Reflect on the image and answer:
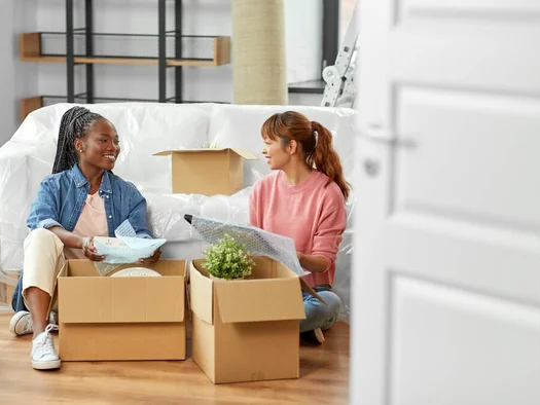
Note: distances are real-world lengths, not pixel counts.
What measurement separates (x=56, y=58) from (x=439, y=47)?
4.51 metres

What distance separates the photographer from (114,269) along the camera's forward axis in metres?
3.41

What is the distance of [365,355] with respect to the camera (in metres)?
2.50

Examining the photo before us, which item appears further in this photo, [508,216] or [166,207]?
[166,207]

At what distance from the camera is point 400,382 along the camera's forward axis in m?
2.44

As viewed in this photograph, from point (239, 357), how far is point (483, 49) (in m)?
1.31

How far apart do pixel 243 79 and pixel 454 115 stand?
10.7 ft

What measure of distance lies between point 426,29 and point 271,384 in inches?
50.3

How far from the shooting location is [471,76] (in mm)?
2208

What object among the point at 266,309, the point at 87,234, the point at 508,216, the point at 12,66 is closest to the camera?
the point at 508,216

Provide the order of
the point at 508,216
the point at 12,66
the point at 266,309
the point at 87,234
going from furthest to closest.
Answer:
the point at 12,66 → the point at 87,234 → the point at 266,309 → the point at 508,216

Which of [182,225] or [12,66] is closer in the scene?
[182,225]

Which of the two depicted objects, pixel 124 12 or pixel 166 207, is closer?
pixel 166 207

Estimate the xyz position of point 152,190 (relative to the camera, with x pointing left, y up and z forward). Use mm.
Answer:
(480, 48, 4179)

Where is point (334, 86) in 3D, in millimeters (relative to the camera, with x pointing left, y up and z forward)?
(-325, 580, 5129)

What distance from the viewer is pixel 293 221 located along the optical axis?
3.50 meters

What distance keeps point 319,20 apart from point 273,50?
3.39ft

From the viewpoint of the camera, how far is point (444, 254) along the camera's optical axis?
2.30 meters

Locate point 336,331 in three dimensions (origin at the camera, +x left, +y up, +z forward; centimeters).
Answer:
(-24, -46, 367)

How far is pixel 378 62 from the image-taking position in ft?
7.75

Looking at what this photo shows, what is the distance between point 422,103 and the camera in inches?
90.5

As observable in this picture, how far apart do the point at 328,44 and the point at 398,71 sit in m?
4.05

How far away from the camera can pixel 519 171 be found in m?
2.16
